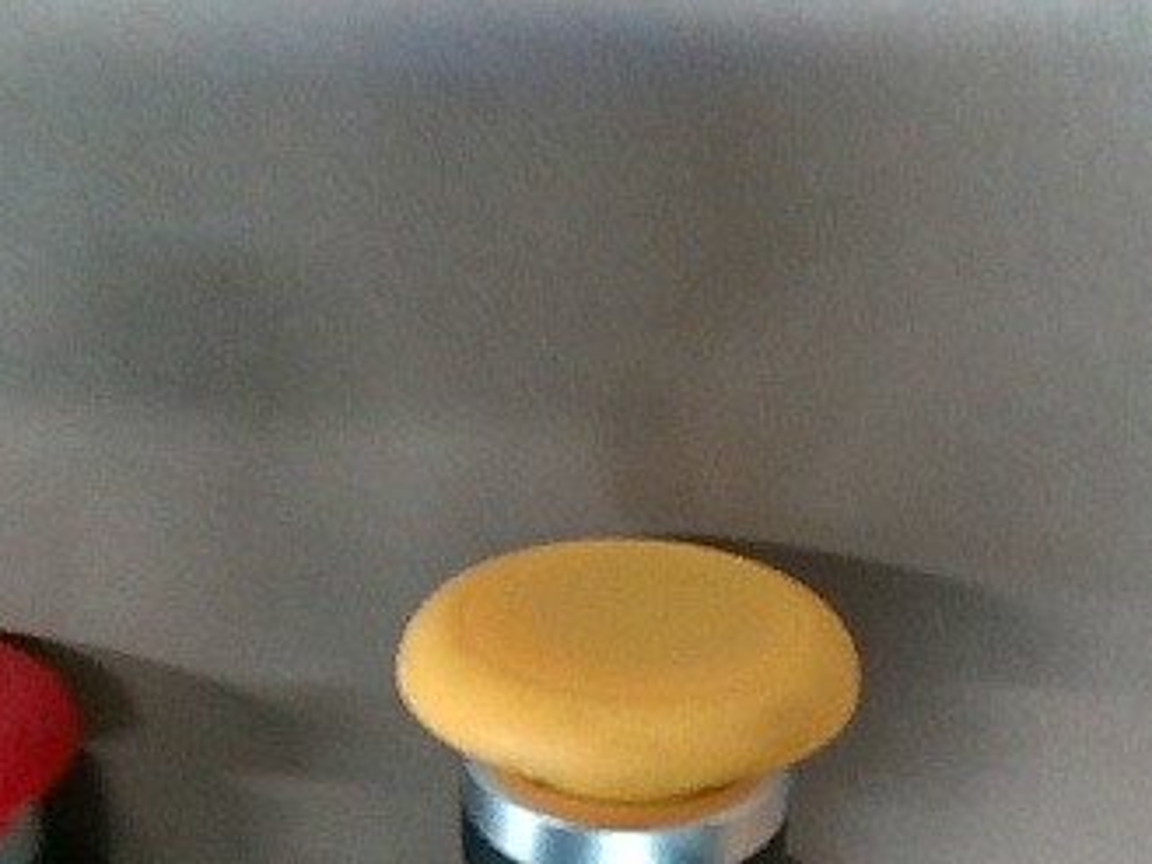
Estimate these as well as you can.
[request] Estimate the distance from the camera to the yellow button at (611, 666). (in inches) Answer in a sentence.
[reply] In this image, the depth of the yellow button at (611, 666) is roughly 4.3 inches.
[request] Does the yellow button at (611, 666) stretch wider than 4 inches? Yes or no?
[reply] No.
